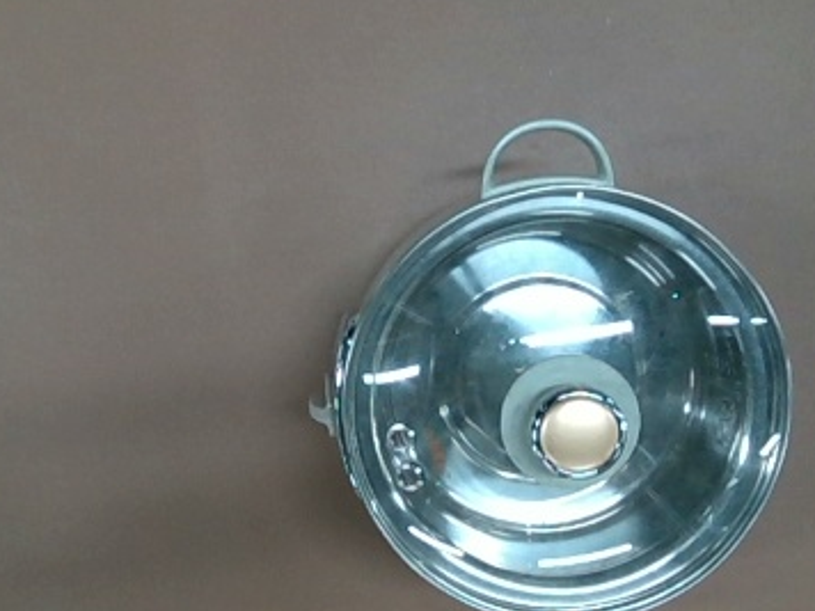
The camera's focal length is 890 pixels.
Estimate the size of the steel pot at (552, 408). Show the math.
True span: about 24.4 cm
Edge pixels: (414, 568), (712, 239)
Span in the image = sqrt((712 - 414)^2 + (568 - 239)^2) = 444 px
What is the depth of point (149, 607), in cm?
64.2
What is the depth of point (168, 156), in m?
0.60
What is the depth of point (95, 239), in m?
0.61
